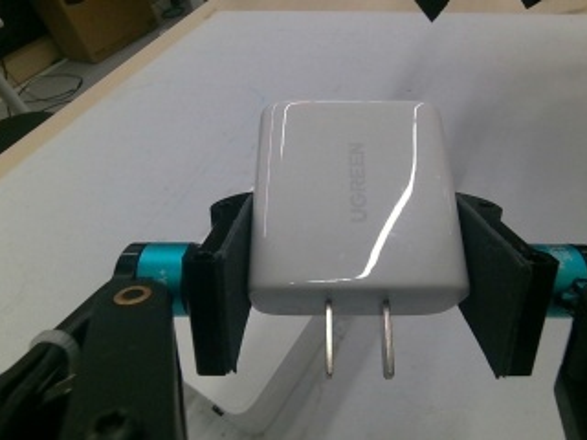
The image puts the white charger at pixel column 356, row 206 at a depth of eight centimetres.
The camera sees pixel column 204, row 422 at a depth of twenty centimetres.
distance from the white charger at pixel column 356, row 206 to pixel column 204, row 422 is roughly seventeen centimetres
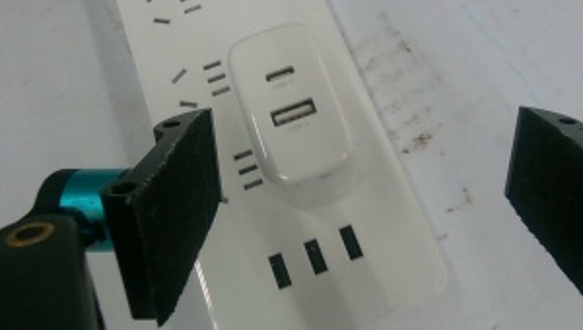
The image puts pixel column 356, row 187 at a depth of sixteen centimetres.
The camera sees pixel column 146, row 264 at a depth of eight centimetres.
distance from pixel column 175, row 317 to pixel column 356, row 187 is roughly ten centimetres
